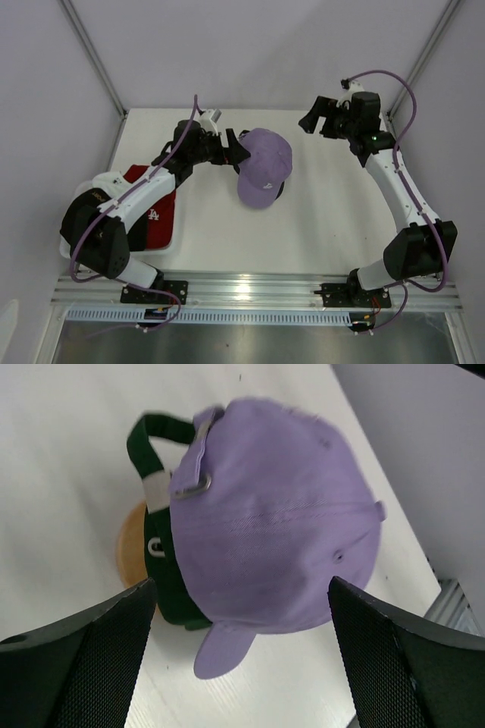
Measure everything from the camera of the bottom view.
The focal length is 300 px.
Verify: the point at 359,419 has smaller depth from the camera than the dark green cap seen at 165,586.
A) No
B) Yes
A
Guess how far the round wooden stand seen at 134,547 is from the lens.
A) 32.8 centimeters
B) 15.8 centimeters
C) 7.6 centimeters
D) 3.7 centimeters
A
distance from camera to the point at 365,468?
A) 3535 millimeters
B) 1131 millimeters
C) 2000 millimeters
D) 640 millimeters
D
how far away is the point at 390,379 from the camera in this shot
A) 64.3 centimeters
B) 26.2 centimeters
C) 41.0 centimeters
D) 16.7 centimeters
A
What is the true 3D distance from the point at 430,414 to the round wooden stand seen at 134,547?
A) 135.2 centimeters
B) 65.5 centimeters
B
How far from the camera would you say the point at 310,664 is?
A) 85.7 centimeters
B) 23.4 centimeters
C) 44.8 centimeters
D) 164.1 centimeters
C
